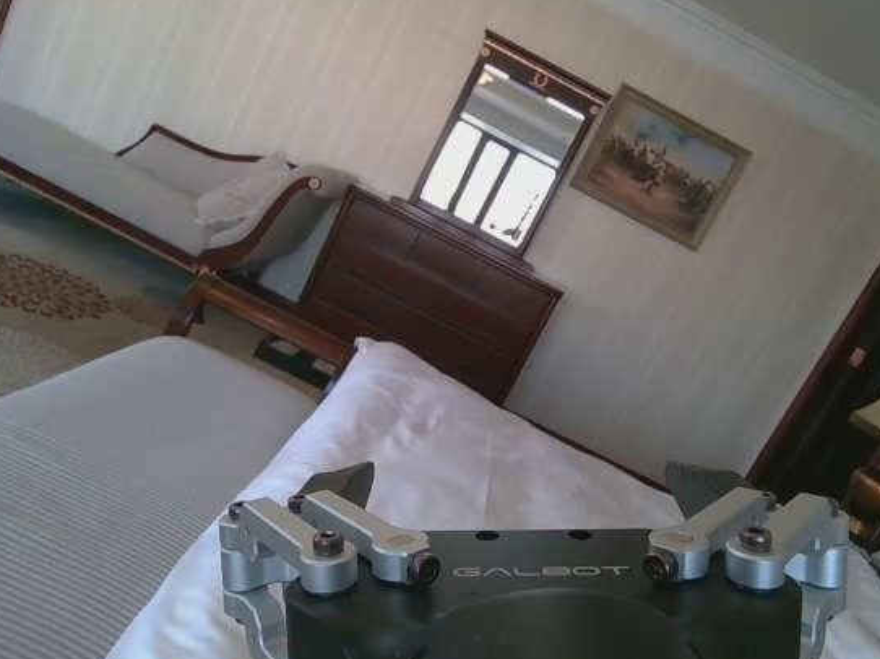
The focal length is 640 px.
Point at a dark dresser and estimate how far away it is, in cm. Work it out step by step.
Position in the image: (403, 278)
Endpoints: (325, 245), (531, 348)
Span in the image = √((531 − 325)² + (348 − 245)²) = 230 px
Real span ≈ 112.1 cm
Distance from the camera = focal length × real span / span in the image = 640 × 112.1 / 230 = 311.9 cm
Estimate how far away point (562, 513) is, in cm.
122.8
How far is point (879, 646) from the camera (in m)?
1.22
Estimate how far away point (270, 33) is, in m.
3.35
